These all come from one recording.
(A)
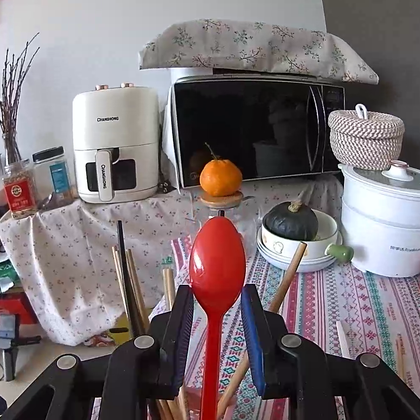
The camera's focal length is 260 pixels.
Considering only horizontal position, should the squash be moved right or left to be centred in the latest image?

left

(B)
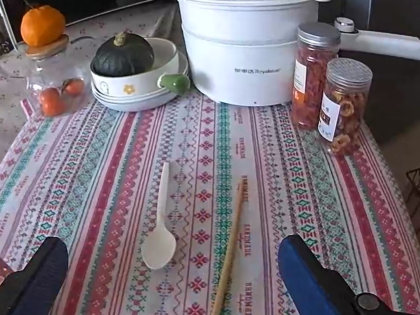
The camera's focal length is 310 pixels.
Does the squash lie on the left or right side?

left

